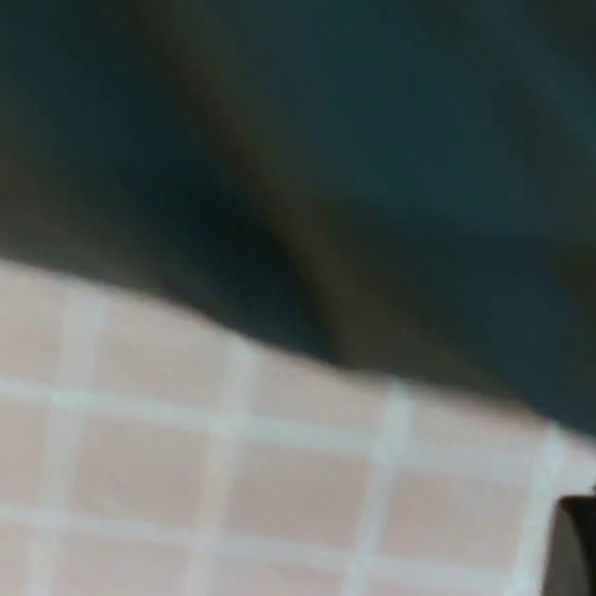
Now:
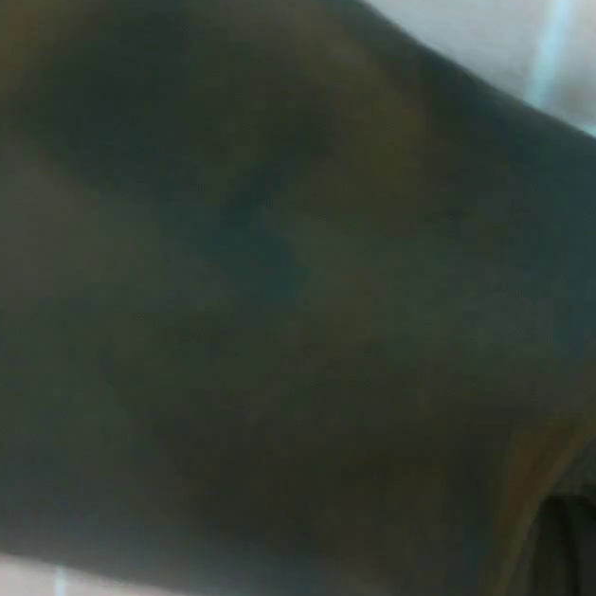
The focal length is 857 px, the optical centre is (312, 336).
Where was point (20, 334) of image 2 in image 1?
out of view
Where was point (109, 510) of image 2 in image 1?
out of view
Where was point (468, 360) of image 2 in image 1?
out of view
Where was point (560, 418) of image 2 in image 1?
out of view
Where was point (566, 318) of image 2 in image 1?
out of view
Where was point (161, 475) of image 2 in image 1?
out of view
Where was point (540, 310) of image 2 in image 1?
out of view
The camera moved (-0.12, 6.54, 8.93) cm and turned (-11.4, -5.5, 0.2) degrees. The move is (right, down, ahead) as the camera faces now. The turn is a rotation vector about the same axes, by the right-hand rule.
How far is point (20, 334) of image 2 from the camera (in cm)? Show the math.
In image 1: out of view, so can't triangulate
Estimated depth ≈ 19.0 cm
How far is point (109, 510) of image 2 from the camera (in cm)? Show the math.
In image 1: out of view, so can't triangulate
Estimated depth ≈ 20.4 cm
